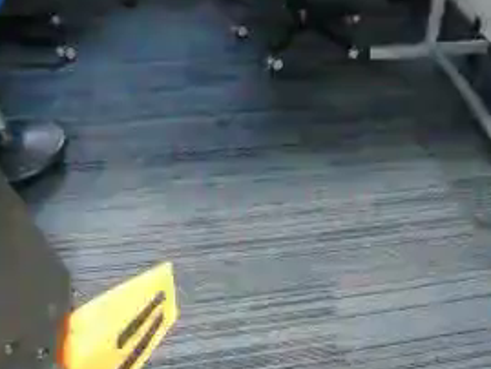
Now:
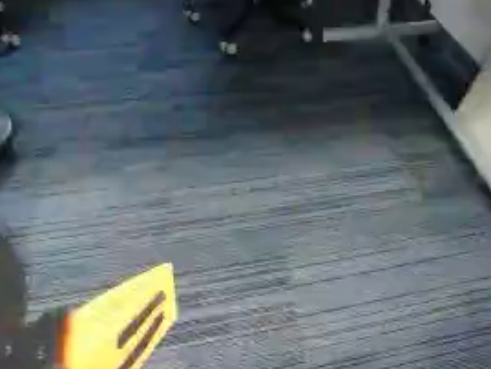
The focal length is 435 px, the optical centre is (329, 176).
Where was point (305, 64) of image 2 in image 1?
[352, 83]
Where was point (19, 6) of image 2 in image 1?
[74, 19]
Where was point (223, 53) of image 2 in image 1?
[269, 69]
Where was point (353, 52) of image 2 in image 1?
[400, 71]
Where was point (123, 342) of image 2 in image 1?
on the gripper
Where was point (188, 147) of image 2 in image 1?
[233, 164]
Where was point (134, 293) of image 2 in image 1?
on the gripper
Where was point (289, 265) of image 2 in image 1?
[332, 295]
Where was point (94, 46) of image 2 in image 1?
[143, 59]
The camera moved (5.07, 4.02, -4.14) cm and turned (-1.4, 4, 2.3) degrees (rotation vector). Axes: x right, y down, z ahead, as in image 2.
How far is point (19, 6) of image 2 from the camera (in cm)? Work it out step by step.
Same point in image 1: (74, 19)
Lens distortion: small
Corrected for the turn = (74, 19) rotated by (1.4, -4, -2.3) degrees = (22, 11)
Shift in y = 11 - 6 = 5 px, too small to triangulate
Depth: about 213.3 cm
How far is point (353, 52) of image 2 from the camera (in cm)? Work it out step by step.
Same point in image 1: (400, 71)
Lens distortion: small
Corrected for the turn = (400, 71) rotated by (1.4, -4, -2.3) degrees = (365, 58)
Shift in x = 365 - 353 = 12 px
Pixels from centre = 365 - 329 = 36 px
Depth = (focal length * move right - pixels from centre * move ahead) / shift = (435 * 5.07 - 36 * (-4.14)) / 12 = (2205.45 - (-149.04)) / 12 = 2354.49 / 12 = 196.2 cm
